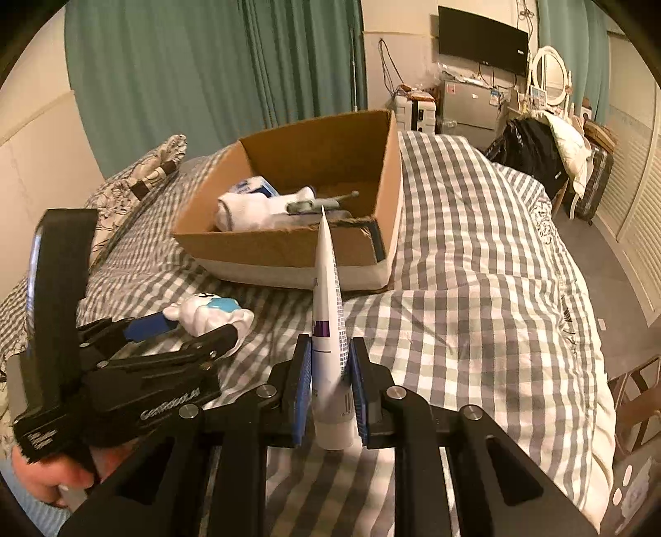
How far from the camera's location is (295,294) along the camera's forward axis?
0.260 meters

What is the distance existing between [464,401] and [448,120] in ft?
5.666

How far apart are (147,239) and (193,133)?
1.138 metres

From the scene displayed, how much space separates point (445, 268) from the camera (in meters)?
0.214

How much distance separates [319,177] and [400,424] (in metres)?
0.340

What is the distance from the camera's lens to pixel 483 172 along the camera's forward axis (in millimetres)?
257

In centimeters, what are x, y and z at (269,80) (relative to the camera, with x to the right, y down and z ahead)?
(-50.8, -163.6, 160.5)

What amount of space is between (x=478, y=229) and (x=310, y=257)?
0.592ft

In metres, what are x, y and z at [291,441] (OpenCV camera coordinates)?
(-0.011, 0.047, 0.062)

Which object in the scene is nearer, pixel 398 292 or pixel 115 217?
pixel 398 292

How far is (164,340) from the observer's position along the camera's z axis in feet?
0.665

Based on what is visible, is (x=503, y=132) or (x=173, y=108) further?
(x=173, y=108)

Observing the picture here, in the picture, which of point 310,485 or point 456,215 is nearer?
point 310,485

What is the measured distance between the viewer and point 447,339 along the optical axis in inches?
6.69

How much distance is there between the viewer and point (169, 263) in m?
0.301

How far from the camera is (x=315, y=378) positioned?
0.348 feet

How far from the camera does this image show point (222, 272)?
10.34 inches
